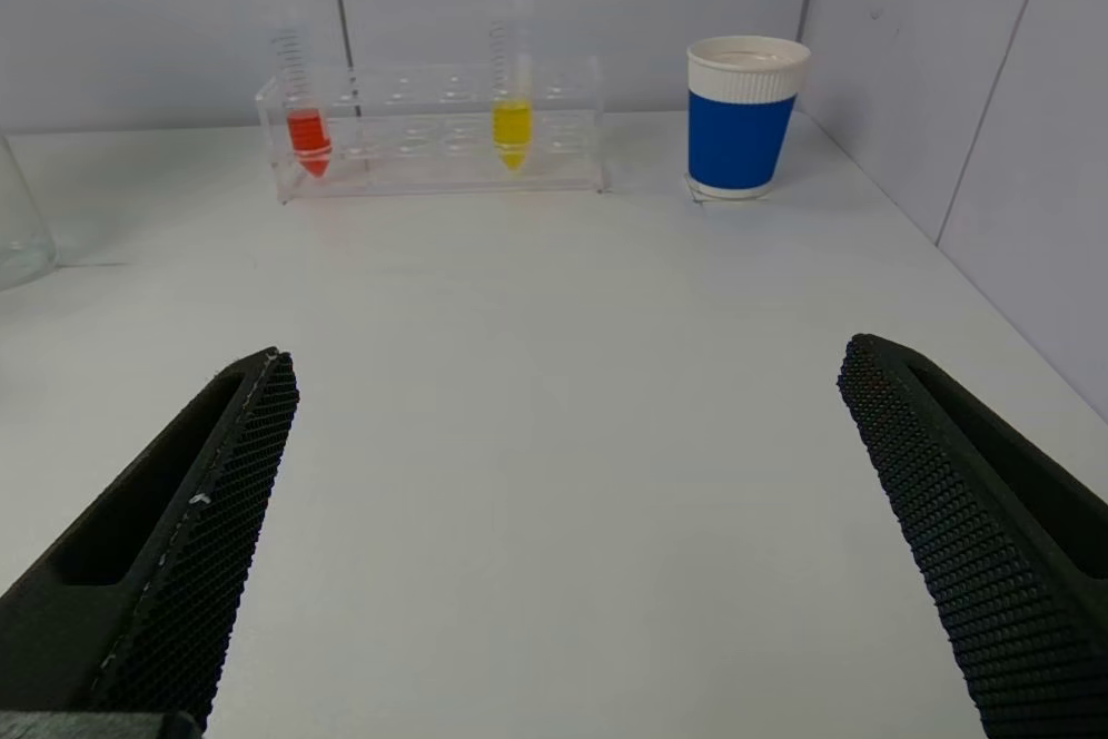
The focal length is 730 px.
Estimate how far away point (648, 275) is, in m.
0.42
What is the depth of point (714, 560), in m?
0.26
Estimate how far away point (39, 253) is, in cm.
44.9
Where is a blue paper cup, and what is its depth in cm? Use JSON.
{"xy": [747, 69], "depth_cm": 44.0}
